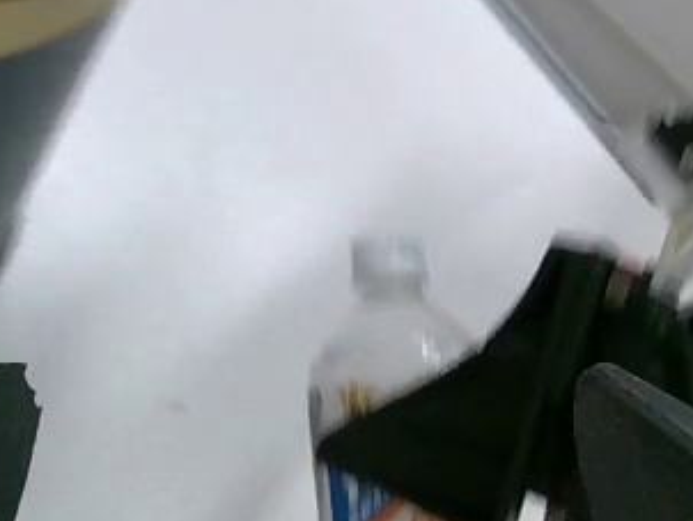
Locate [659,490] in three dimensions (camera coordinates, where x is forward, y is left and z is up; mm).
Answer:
(111, -39, -29)

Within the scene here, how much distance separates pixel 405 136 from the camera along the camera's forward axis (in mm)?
659

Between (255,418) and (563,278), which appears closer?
(563,278)

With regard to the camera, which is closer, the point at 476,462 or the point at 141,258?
the point at 476,462

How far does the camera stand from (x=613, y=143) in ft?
2.636

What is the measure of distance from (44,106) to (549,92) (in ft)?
1.915

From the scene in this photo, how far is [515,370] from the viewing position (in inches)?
11.35

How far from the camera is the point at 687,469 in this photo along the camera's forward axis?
0.336 feet

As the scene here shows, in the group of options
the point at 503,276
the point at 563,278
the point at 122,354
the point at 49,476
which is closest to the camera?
the point at 563,278

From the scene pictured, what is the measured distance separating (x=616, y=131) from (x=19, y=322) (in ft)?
1.863

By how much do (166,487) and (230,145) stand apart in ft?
0.725

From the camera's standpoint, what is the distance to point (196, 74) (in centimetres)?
57.7

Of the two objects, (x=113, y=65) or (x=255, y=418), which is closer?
(x=255, y=418)

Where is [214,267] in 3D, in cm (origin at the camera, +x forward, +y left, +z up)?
(52.4, 7.7, -0.4)

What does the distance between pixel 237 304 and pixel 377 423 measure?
23.0 centimetres

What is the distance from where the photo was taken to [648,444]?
11.6 cm

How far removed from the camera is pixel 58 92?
276 mm

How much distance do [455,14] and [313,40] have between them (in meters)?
0.163

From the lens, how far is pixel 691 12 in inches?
30.77

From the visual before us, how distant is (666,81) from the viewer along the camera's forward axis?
0.822 metres

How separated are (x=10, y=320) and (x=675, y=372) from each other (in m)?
0.319

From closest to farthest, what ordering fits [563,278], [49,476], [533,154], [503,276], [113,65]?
1. [563,278]
2. [49,476]
3. [113,65]
4. [503,276]
5. [533,154]

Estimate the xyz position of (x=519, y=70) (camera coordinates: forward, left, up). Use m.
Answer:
(0.774, -0.148, 0.163)
